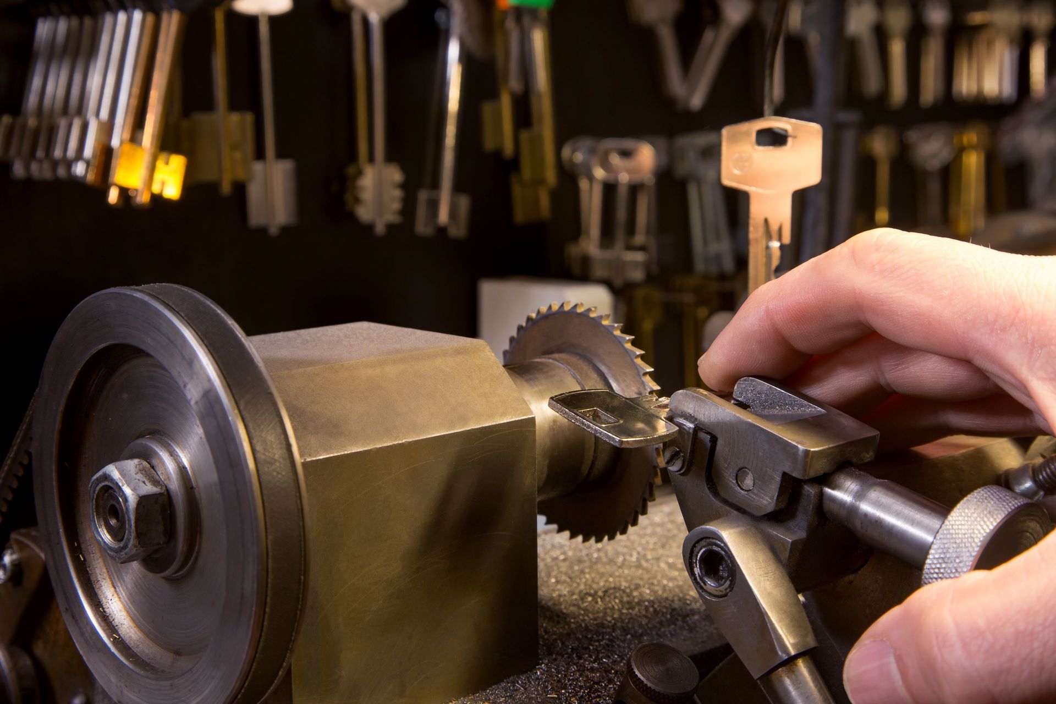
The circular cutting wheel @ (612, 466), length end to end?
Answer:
It's about 58 mm long.
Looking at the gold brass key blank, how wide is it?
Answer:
About 24 mm, judging by the image.
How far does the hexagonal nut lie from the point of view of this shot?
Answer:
Close to 294 mm.
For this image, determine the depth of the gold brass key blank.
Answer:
I'd say 371 mm.
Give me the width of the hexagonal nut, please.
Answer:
Somewhere near 20 mm.
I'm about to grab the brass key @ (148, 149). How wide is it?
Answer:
Best guess: 20 mm.
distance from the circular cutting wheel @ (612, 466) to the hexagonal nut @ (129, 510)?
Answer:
Best guess: 119 mm.
